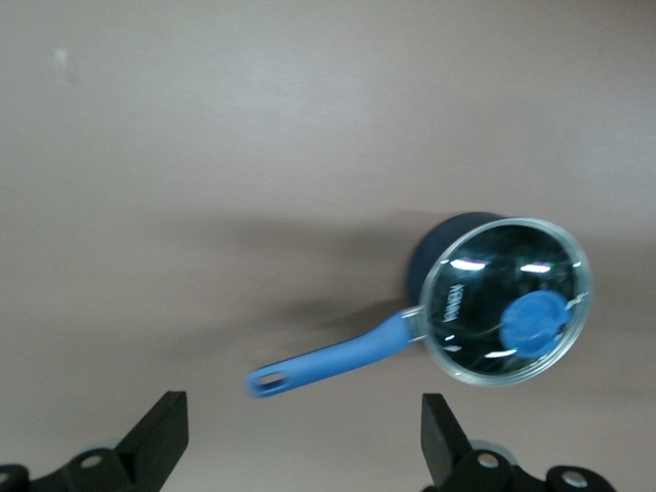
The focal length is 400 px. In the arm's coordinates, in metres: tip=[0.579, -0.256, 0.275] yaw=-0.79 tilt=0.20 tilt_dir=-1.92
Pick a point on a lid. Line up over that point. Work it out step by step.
Lid: pixel (506, 292)
Going straight down, the gripper lands at: (299, 240)
Gap right in the image ≈ 0.188 m
Gap up in the image ≈ -0.032 m
Image right, in the arm's axes = (cos(yaw), sin(yaw)) = (cos(-0.79), sin(-0.79)) = (0.704, -0.710)
Image up, in the arm's axes = (-sin(yaw), cos(yaw)) = (0.710, 0.704)
Move = gap right × image right + gap up × image up = 0.188 × (0.704, -0.710) + (-0.032) × (0.710, 0.704) = (0.110, -0.156) m
Target = tip + move = (0.579, -0.256) + (0.110, -0.156) = (0.689, -0.412) m
Length of the move = √(0.110² + (-0.156)²) = 0.191 m
Lined up to begin with (within 0.02 m)? 0.191 ≥ 0.02, so no
